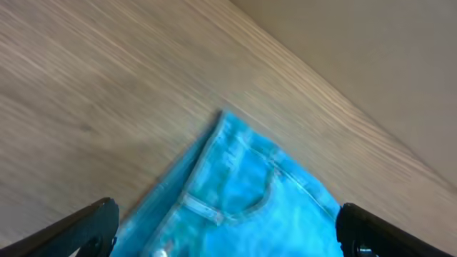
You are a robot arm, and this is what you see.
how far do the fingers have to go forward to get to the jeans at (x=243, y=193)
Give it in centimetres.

Something like 15.1 cm.

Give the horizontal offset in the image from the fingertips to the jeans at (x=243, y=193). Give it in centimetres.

About 1.7 cm right.

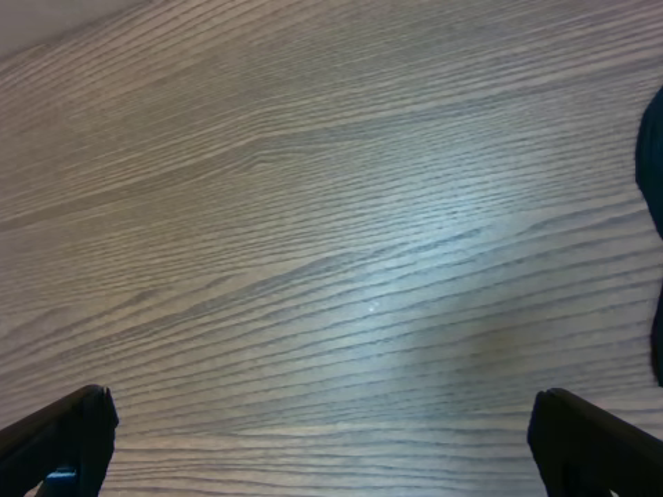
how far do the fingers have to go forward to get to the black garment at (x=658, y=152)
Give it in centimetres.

Something like 19.8 cm.

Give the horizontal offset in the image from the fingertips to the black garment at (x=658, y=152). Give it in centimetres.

About 20.2 cm right.

